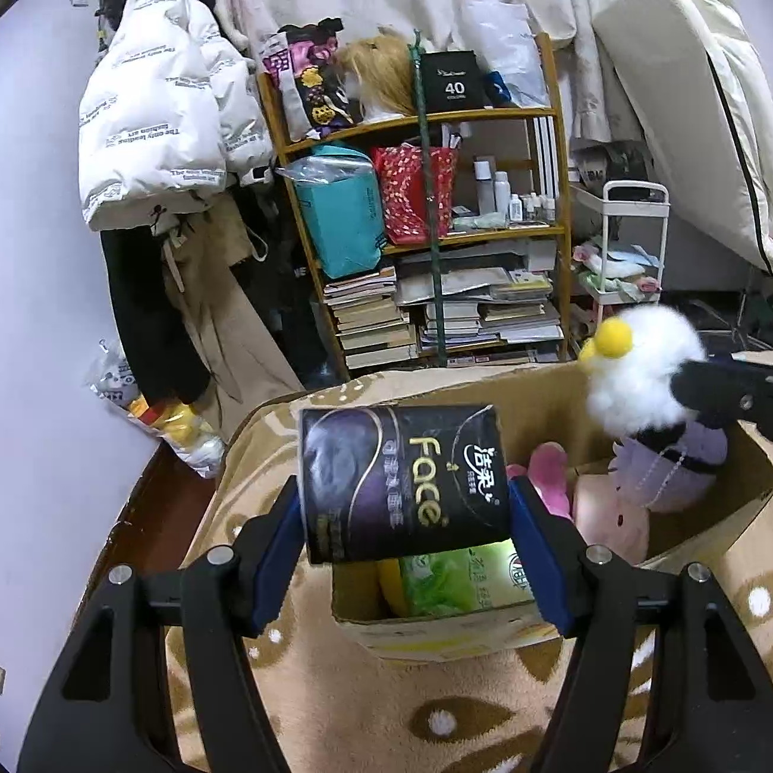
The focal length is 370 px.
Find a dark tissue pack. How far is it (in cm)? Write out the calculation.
Pixel: (391, 481)
Edges: (399, 406), (406, 555)
Size in the image = √((406 − 399)² + (555 − 406)²) = 149 px
Real size ≈ 4.4 cm
Depth = focal length × real size ÷ size in the image = 370 × 4.4 ÷ 149 = 10.9 cm
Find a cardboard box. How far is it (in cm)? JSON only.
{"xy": [540, 404], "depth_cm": 24.7}
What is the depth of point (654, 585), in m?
0.062
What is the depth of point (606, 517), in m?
0.194
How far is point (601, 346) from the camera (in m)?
0.122
